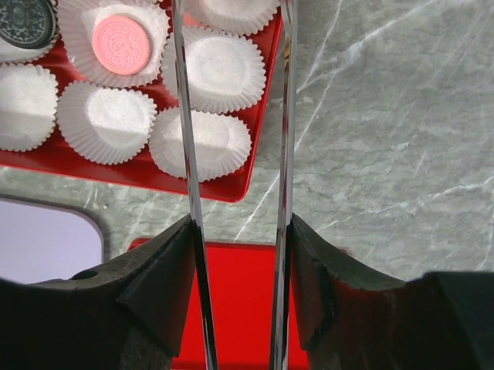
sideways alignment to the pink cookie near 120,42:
10.2cm to the left
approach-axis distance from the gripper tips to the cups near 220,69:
15.0cm
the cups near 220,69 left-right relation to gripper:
left
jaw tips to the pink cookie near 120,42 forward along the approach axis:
16.0cm
